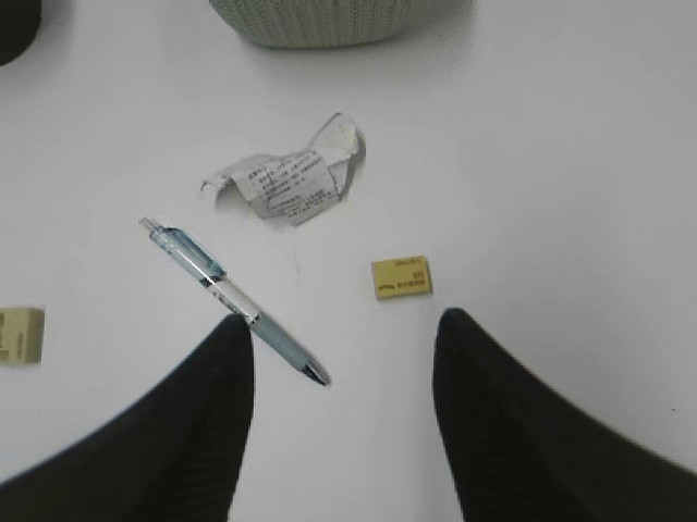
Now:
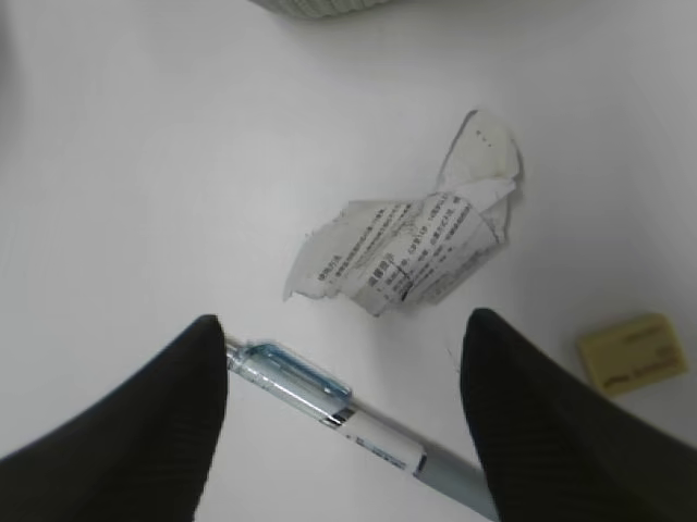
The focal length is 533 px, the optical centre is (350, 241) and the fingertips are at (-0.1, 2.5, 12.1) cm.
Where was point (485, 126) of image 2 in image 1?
[344, 123]
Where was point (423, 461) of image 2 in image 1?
[256, 319]
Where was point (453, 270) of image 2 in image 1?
[304, 196]
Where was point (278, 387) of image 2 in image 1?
[178, 252]
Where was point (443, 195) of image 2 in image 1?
[308, 150]
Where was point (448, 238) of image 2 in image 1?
[302, 171]
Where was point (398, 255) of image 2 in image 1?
[269, 168]
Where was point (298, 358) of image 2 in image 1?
[197, 243]
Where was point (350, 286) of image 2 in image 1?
[236, 176]
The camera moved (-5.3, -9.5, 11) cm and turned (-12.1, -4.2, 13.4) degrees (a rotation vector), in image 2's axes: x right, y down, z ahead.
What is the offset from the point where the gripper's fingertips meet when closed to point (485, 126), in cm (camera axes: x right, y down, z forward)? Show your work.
In image 1: (344, 123)
Lens distortion: small
Corrected for the turn = (344, 123) rotated by (12.1, 4.2, -13.4) degrees = (341, -1)
Parallax in x = 341 − 485 = -144 px
Pixels from centre = 341 − 350 = -9 px
Depth = (focal length × move right − pixels from centre × move ahead) ÷ parallax = (533 × (-5.3) − (-9) × 11) ÷ (-144) = (-2824.9 − (-99)) ÷ (-144) = -2725.9 ÷ (-144) = 18.9 cm
Right of the camera = (x − centre x) × depth ÷ focal length = (485 − 350) × 18.9 ÷ 533 = 4.8 cm
Down from the camera = (y − centre y) × depth ÷ focal length = (126 − 241) × 18.9 ÷ 533 = -4.1 cm
From the fingertips = (right, down, depth) − fingertips = (4.8, -4.1, 18.9) − (-0.1, 2.5, 12.1) = (4.9, -6.6, 6.8) cm
Between the fingers? no
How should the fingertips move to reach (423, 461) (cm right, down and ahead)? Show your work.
In image 1: (256, 319)
Lens distortion: small
Corrected for the turn = (256, 319) rotated by (12.1, 4.2, -13.4) degrees = (304, 221)
Parallax in y = 221 − 461 = -240 px
Pixels from centre = 221 − 241 = -20 px
Depth = (focal length × move down − pixels from centre × move ahead) ÷ parallax = (533 × (-9.5) − (-20) × 11) ÷ (-240) = (-5063.5 − (-220)) ÷ (-240) = -4843.5 ÷ (-240) = 20.2 cm
Right of the camera = (x − centre x) × depth ÷ focal length = (423 − 350) × 20.2 ÷ 533 = 2.8 cm
Down from the camera = (y − centre y) × depth ÷ focal length = (461 − 241) × 20.2 ÷ 533 = 8.3 cm
From the fingertips = (right, down, depth) − fingertips = (2.8, 8.3, 20.2) − (-0.1, 2.5, 12.1) = (2.9, 5.8, 8.1) cm
Between the fingers? no
